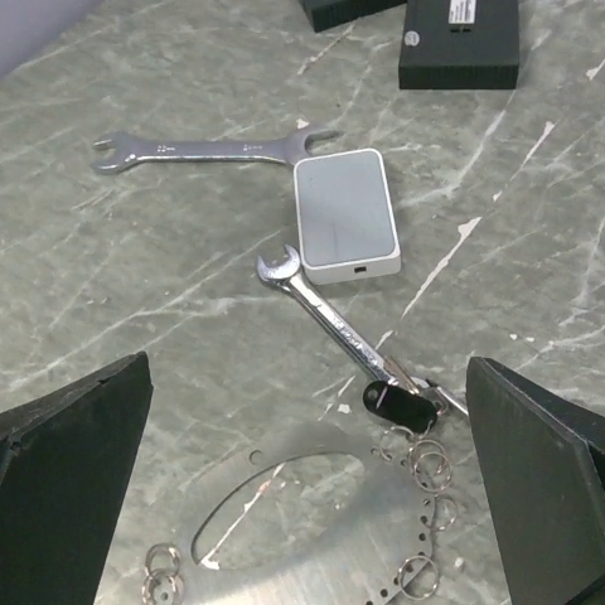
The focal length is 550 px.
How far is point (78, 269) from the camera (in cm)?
43.9
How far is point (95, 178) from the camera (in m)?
0.485
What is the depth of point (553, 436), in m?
0.091
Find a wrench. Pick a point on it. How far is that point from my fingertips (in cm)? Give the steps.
Where the fingertips would meet: pixel (308, 368), depth ~ 14.9 cm
Wrench: pixel (132, 150), depth ~ 48.6 cm
Forward = object depth - fingertip depth = 48.6 - 14.9 = 33.7 cm
Right of the fingertips ~ -17.0 cm
Down from the fingertips ~ -15.2 cm
Total distance = sqrt(forward**2 + right**2 + down**2) = sqrt(33.7**2 + (-17.0)**2 + (-15.2)**2) = 40.7 cm
